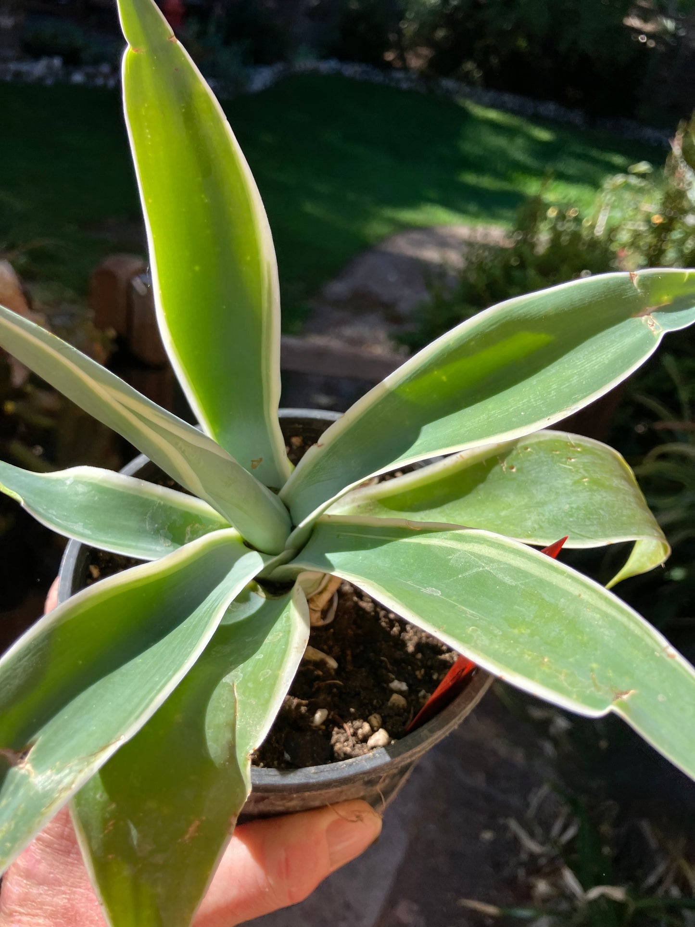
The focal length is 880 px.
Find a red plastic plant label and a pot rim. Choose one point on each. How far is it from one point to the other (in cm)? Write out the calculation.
Red plastic plant label: at (460, 671), depth ~ 29.0 cm
Pot rim: at (350, 765), depth ~ 29.2 cm
Difference in the image plane ~ 4.8 cm
Depth difference = 29.2 - 29.0 = 0.2 cm
Total distance = sqrt(difference in the image plane**2 + depth difference**2) = sqrt(4.8**2 + 0.2**2) = 4.8 cm
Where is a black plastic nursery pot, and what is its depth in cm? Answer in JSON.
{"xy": [329, 776], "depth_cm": 28.8}
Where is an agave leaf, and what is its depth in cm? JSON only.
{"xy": [526, 495], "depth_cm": 29.9}
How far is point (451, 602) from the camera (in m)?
0.256
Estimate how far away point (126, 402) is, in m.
0.245
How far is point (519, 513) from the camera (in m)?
0.295
